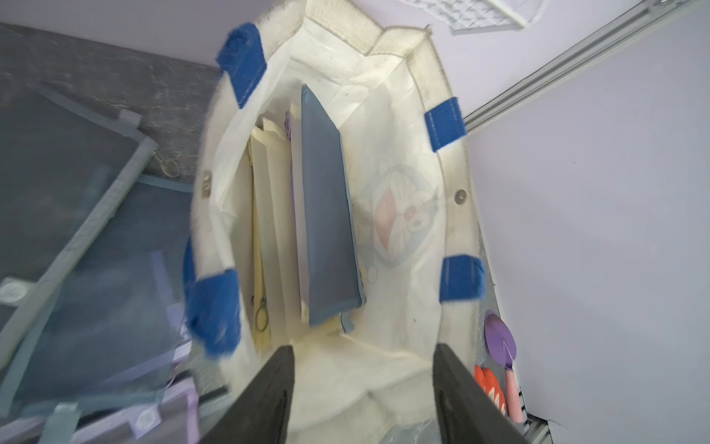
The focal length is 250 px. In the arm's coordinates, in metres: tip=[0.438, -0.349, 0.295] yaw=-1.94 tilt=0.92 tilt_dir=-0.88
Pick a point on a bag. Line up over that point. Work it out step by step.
Bag: pixel (371, 71)
Where the gripper would land: (255, 323)
Offset right in the picture: about 0.063 m
Offset up in the picture: about 0.228 m
Picture right, in the arm's axes = (cos(yaw), sin(yaw)) = (cos(-1.94), sin(-1.94)) = (-0.361, -0.933)
Picture up, in the arm's axes = (-sin(yaw), cos(yaw)) = (0.933, -0.361)
Move = offset right * picture right + offset up * picture up = 0.063 * (-0.361, -0.933) + 0.228 * (0.933, -0.361) = (0.190, -0.141) m
Goal = tip + move = (0.438, -0.349) + (0.190, -0.141) = (0.628, -0.490) m
Distance to move = sqrt(0.190^2 + (-0.141)^2) = 0.237 m
Lined up to begin with (within 0.02 m)? 0.237 >= 0.02, so no
